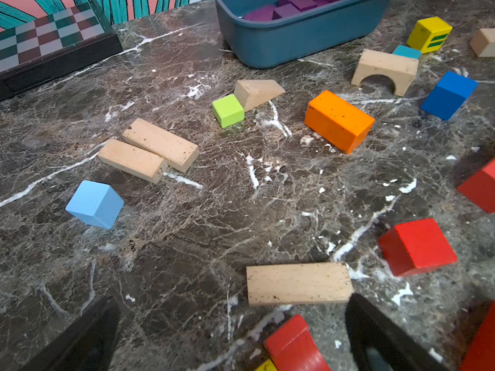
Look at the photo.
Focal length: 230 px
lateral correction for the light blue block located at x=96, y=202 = Left 11.7 centimetres.
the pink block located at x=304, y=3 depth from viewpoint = 35.0 centimetres.
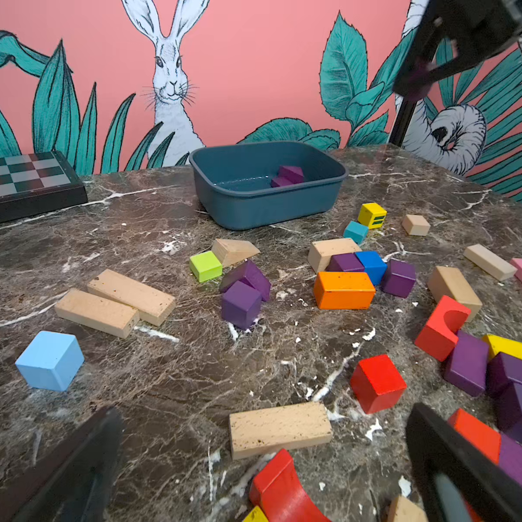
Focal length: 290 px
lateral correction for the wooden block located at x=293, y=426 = Right 2.3 centimetres.
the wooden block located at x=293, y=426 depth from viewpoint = 21.5 centimetres.
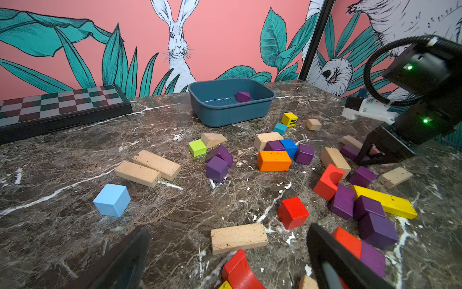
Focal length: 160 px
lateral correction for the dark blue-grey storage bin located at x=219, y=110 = Left 2.0 centimetres.
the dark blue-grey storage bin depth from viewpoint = 40.0 centimetres.
